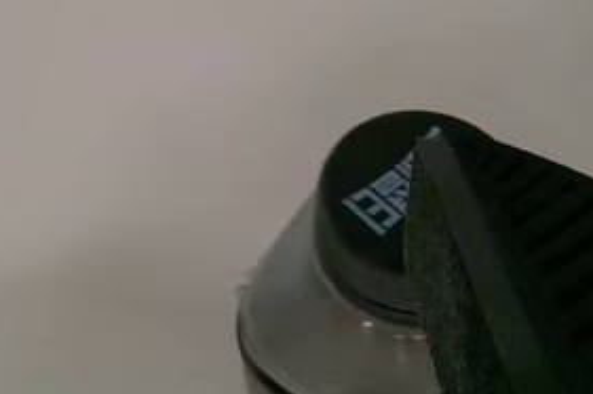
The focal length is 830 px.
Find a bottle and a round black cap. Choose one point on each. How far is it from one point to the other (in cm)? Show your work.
Bottle: pixel (342, 390), depth ≈ 16.9 cm
Round black cap: pixel (366, 171), depth ≈ 15.6 cm
Difference across the image ≈ 4.7 cm
Depth difference = 16.9 - 15.6 = 1.3 cm
Total distance = √(difference across the image² + depth difference²) = √(4.7² + 1.3²) = 4.9 cm
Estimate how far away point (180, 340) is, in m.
0.310
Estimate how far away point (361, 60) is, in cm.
39.4
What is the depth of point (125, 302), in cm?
32.2
